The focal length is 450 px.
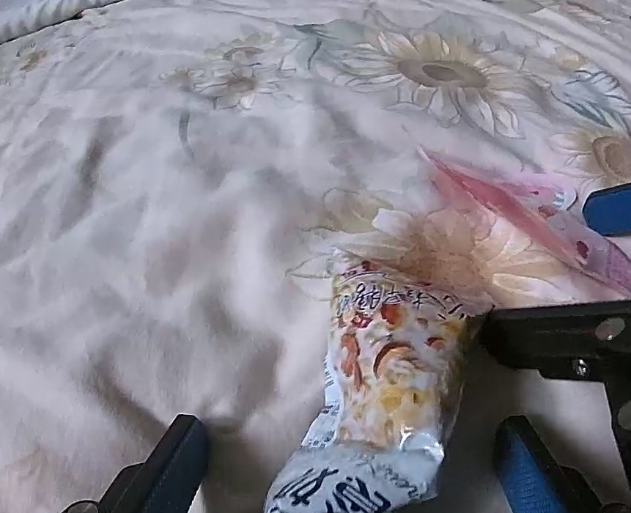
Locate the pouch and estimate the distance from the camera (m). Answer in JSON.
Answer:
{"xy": [528, 218], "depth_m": 0.143}

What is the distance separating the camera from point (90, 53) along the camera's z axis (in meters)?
0.318

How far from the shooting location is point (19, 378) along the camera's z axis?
0.116m

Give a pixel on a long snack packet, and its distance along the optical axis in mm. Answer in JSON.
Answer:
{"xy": [396, 364], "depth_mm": 96}

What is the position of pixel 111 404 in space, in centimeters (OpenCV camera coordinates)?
(-5.7, 3.9, 11.1)

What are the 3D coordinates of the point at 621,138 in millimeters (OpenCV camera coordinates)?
(152, -64, 184)

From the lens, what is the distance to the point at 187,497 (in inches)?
3.54

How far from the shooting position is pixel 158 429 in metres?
0.107

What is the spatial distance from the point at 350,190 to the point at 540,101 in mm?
132

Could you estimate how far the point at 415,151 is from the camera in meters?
0.182

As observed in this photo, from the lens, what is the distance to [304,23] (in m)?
0.302

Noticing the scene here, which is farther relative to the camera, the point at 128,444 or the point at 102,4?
the point at 102,4

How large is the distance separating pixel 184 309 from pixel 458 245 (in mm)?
90

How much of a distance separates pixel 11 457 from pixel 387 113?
20.2 cm

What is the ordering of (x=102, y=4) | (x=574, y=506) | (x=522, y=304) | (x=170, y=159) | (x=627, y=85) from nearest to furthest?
(x=574, y=506) → (x=522, y=304) → (x=170, y=159) → (x=627, y=85) → (x=102, y=4)

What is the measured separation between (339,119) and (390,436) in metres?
0.153

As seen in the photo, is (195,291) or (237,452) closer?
(237,452)

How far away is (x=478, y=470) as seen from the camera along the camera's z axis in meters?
0.097

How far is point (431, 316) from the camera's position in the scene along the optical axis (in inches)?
4.03
